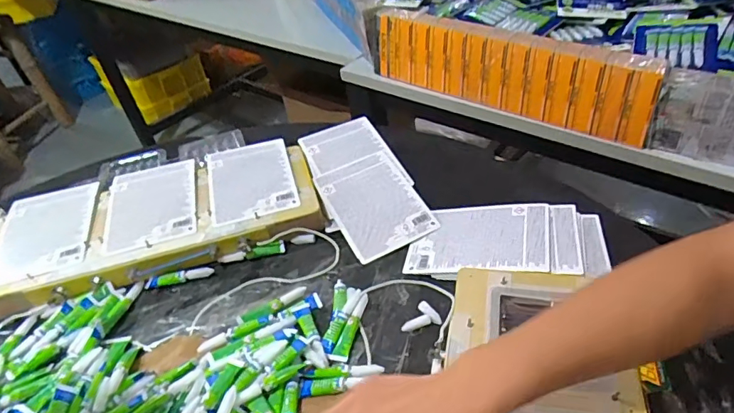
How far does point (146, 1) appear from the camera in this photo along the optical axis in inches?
61.58

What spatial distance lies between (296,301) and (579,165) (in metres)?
0.497

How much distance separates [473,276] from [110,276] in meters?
0.435

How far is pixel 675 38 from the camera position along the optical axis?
728 millimetres

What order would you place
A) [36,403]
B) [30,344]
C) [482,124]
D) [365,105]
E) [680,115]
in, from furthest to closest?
[365,105], [482,124], [680,115], [30,344], [36,403]

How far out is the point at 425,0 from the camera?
3.491ft

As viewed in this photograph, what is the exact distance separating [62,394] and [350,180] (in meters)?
0.404

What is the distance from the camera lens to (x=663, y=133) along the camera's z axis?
66.7 centimetres

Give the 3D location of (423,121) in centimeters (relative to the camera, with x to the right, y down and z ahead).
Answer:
(11.3, -16.9, 97.6)

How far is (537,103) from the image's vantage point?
0.770 meters

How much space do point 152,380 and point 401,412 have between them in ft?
0.967

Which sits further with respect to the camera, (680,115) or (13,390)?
(680,115)

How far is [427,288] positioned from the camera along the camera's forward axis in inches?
22.45

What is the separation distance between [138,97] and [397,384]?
250.6cm

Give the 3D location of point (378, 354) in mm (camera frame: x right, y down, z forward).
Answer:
(12, 152, 505)

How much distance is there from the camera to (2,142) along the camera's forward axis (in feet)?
7.898

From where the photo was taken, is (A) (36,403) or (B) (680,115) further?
(B) (680,115)

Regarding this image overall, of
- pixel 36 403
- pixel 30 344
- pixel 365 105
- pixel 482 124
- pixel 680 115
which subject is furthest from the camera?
pixel 365 105

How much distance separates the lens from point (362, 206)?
0.659m

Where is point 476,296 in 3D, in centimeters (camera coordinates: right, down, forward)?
(11.4, 9.4, 50.8)

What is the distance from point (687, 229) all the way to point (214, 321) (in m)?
0.666

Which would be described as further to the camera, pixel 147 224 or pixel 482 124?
pixel 482 124

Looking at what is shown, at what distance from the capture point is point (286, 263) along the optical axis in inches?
24.66
